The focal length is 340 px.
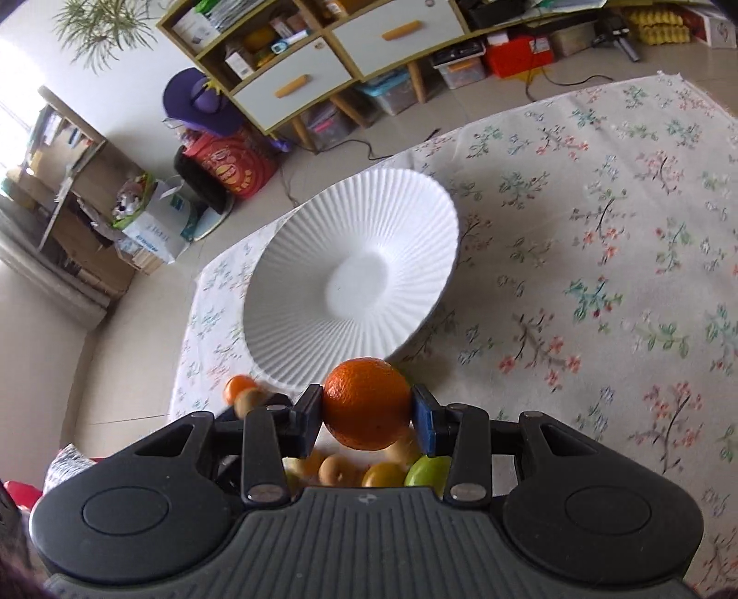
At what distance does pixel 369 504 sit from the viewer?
2.12 inches

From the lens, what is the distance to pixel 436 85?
1005mm

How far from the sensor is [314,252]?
0.331 meters

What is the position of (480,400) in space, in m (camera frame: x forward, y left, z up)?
(0.206, -0.073, -0.056)

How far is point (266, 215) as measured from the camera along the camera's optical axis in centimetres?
117.0

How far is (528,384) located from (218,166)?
135.5cm

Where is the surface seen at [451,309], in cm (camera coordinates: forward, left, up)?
(24.6, -6.3, 0.3)

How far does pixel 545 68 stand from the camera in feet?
2.617

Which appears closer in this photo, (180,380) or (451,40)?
(180,380)

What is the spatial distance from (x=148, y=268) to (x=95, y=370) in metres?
0.765

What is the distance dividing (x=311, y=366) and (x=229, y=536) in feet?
0.677

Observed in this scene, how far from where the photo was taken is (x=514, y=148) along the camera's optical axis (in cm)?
28.7

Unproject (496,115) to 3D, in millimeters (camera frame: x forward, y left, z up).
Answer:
(314, -144, 218)

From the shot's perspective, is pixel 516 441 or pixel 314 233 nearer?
pixel 516 441

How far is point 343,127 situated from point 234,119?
1.358 feet

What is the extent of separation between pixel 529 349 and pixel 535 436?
14.5 cm

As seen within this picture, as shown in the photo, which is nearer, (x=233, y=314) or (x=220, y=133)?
(x=233, y=314)

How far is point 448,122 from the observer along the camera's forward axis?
904 mm

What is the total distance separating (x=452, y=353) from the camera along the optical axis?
23.0 centimetres

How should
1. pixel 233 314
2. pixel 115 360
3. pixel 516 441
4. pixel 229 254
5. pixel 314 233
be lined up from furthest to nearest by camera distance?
pixel 115 360
pixel 229 254
pixel 233 314
pixel 314 233
pixel 516 441

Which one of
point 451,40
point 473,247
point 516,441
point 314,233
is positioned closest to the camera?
point 516,441

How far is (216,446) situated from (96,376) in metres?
2.199

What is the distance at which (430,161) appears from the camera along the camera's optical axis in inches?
13.01
